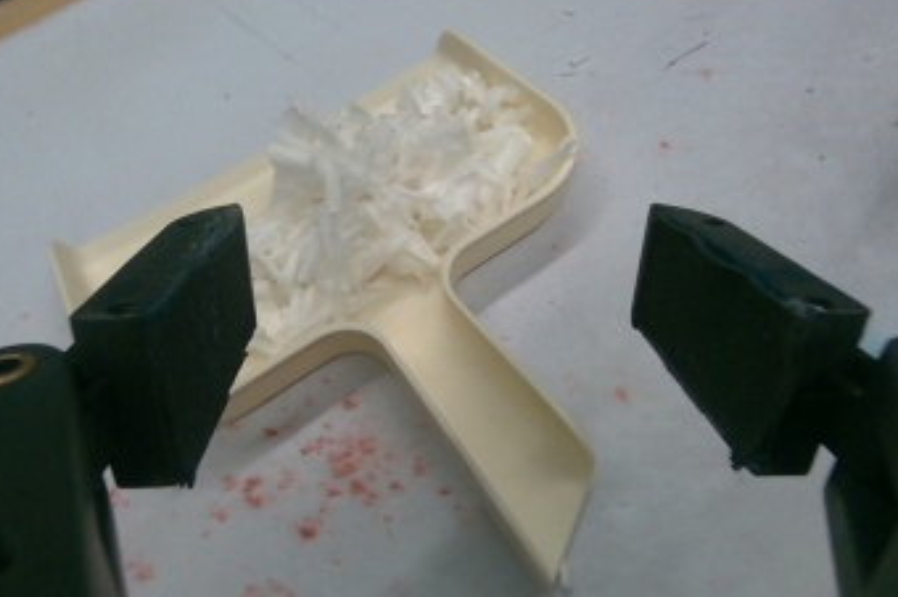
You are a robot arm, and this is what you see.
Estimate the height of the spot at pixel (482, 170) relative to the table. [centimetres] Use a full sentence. Measured up from the table, the spot at pixel (482, 170) is at 2.1 cm.
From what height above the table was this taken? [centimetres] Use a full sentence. The camera is 15.6 cm above the table.
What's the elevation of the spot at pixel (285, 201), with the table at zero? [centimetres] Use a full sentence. The spot at pixel (285, 201) is 2.6 cm above the table.
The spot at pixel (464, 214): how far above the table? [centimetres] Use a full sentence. The spot at pixel (464, 214) is 1.9 cm above the table.
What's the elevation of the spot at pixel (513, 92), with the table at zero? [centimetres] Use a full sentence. Measured up from the table, the spot at pixel (513, 92) is at 1.8 cm.
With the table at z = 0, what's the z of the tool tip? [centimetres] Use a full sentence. The fingertips are 6.9 cm off the table.
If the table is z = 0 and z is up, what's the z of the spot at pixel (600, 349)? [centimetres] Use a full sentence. The spot at pixel (600, 349) is 0.0 cm above the table.
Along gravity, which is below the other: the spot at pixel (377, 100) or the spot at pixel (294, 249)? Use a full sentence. The one that's lower is the spot at pixel (377, 100).
